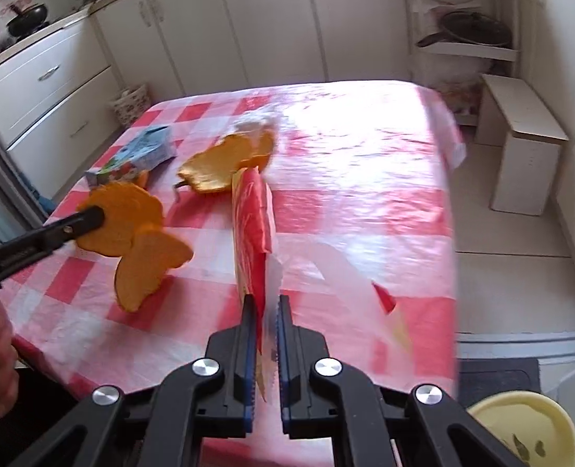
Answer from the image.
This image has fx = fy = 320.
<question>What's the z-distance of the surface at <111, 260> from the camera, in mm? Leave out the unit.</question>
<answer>290</answer>
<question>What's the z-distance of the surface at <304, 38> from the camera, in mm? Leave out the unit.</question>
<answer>1133</answer>
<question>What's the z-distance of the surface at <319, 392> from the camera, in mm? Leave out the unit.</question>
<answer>74</answer>
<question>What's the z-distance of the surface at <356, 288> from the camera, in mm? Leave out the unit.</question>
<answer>218</answer>
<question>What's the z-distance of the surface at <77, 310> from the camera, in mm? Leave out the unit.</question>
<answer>248</answer>
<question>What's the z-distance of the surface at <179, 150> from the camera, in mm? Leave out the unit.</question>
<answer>412</answer>
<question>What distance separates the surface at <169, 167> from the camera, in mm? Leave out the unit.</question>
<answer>388</answer>
